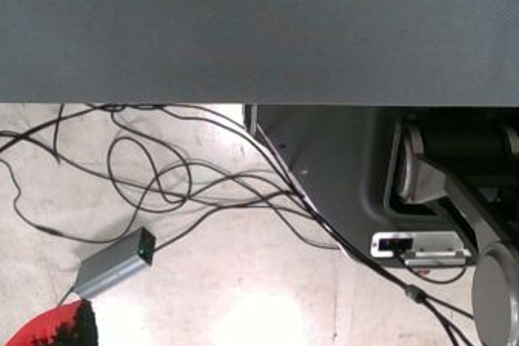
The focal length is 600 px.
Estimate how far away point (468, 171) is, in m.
0.834
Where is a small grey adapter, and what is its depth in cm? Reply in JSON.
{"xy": [116, 262], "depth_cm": 140.2}
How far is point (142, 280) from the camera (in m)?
1.563
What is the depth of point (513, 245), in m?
0.557
